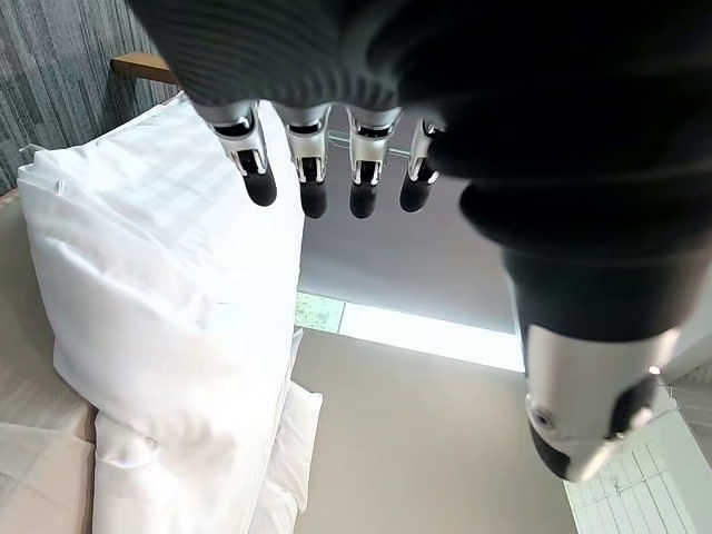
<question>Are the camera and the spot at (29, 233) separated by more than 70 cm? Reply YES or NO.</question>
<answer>NO</answer>
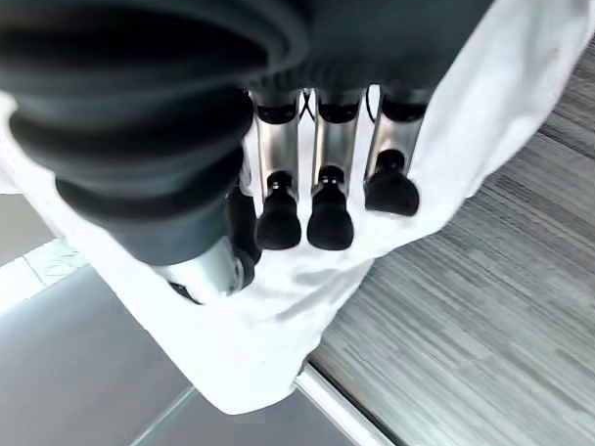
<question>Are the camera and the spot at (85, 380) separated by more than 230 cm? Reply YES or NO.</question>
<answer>NO</answer>
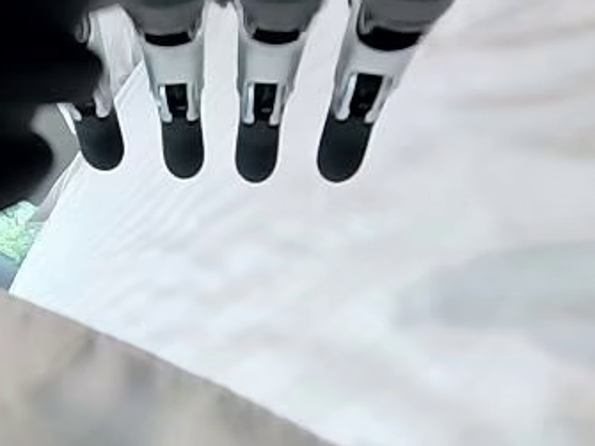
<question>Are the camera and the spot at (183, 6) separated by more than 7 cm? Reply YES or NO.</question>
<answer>YES</answer>
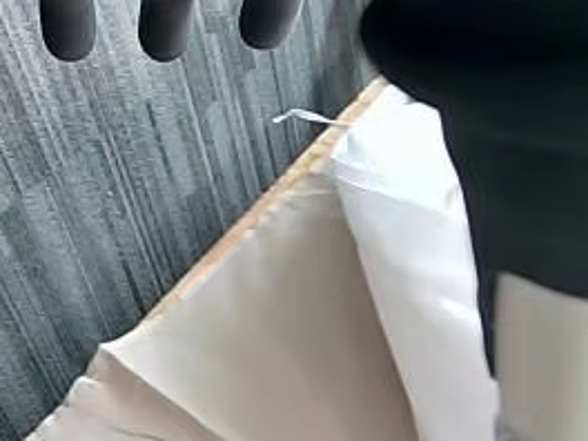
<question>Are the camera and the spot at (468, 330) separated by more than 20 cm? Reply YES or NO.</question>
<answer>YES</answer>
